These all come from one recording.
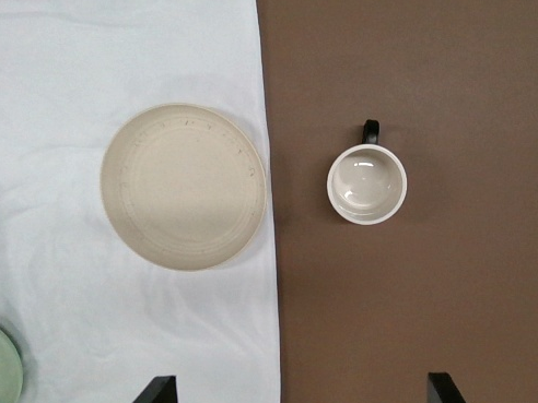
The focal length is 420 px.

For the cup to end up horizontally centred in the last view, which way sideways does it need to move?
left
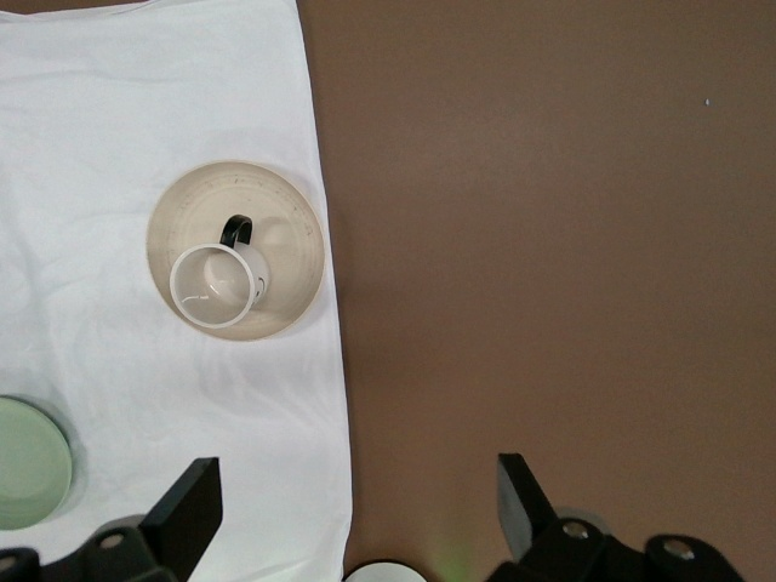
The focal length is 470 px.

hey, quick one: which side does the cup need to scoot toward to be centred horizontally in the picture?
right
